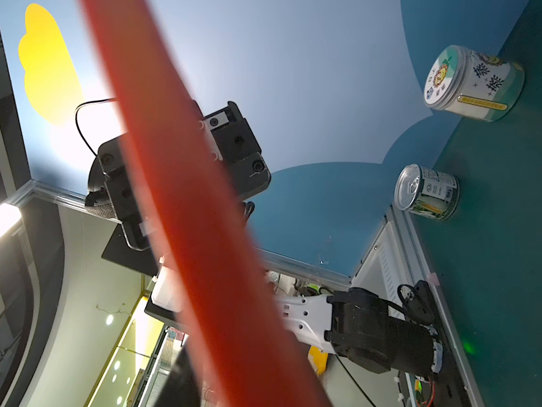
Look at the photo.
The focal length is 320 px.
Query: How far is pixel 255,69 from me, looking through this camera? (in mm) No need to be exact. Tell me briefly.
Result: Around 601 millimeters.
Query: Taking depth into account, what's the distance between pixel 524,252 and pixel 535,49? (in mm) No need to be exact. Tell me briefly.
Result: It's about 243 millimeters.
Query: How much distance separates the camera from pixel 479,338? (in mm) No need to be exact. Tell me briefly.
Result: 427 millimeters or so.
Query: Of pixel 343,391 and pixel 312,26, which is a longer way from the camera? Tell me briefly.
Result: The more distant is pixel 343,391.
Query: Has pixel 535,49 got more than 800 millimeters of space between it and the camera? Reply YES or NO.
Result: NO
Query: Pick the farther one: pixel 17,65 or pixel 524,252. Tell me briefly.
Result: Pixel 17,65 is deeper.
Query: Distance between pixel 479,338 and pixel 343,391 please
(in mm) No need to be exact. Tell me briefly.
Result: Straight line: 427 millimeters.
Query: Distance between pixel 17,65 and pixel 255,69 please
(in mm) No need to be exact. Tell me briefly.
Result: I get 594 millimeters.
